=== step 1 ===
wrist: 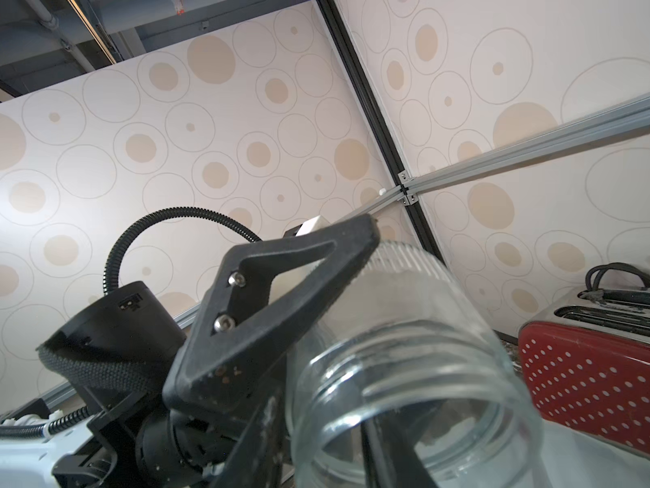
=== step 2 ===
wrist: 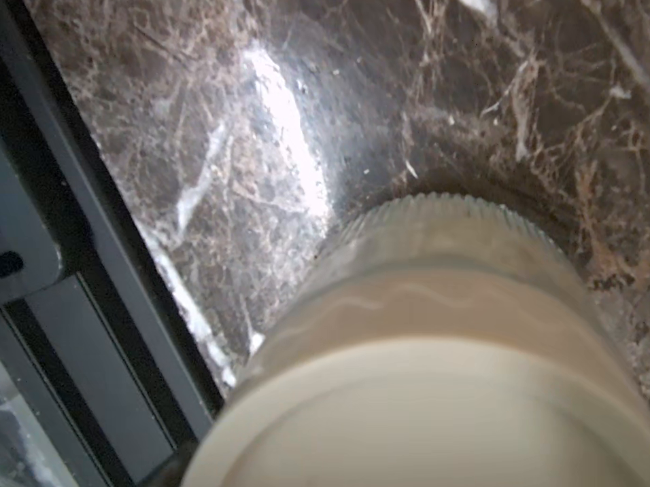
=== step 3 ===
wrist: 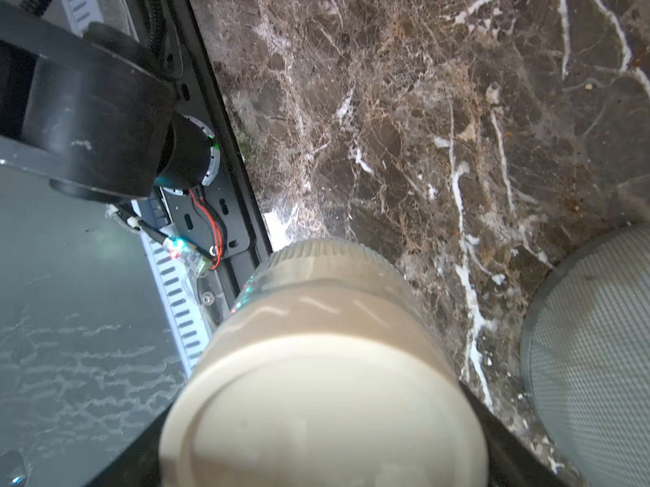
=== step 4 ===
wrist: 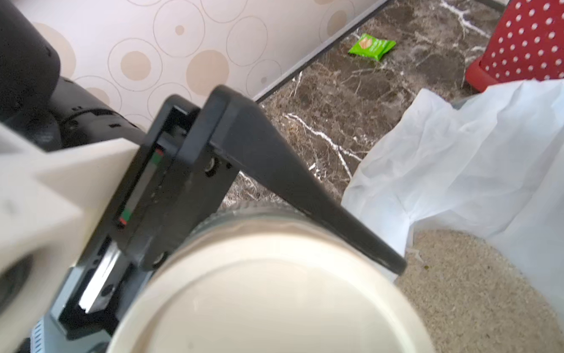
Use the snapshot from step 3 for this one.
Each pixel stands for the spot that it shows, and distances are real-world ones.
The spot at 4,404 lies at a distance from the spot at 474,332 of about 53.5 centimeters.
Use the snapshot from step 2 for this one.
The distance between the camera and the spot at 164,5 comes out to 12.8 centimeters.
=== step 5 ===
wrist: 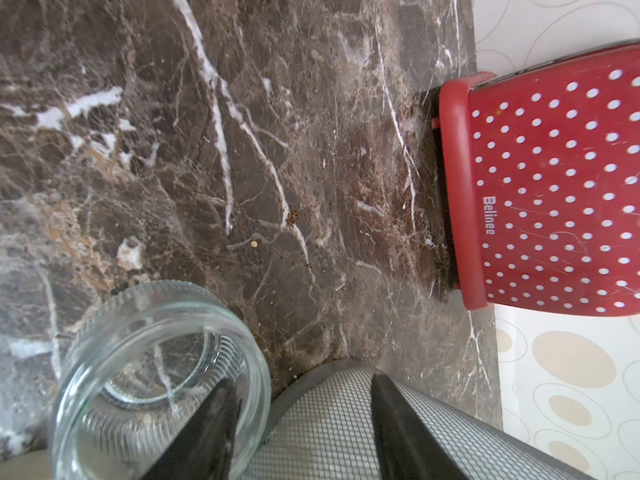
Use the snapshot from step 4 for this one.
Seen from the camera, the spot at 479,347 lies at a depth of 35.7 centimeters.
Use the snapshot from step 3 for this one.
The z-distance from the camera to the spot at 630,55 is 22.1 centimeters.
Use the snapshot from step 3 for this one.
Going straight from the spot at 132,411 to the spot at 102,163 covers 28.0 centimeters.
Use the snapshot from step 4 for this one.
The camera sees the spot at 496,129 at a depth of 22.5 centimeters.
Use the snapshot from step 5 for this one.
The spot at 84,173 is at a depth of 12.5 centimeters.
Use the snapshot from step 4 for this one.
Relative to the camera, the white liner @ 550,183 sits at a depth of 27.6 centimeters.
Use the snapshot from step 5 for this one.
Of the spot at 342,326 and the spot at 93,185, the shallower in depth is the spot at 93,185.
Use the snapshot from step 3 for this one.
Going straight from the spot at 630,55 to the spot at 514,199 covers 13.6 centimeters.
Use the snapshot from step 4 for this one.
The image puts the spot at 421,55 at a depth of 62.6 centimeters.
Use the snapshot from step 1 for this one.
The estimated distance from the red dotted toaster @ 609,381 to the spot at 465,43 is 51.7 centimeters.
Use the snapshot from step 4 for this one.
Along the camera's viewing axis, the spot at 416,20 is 67.2 centimeters out.
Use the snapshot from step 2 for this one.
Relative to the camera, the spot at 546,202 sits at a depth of 11.6 centimeters.
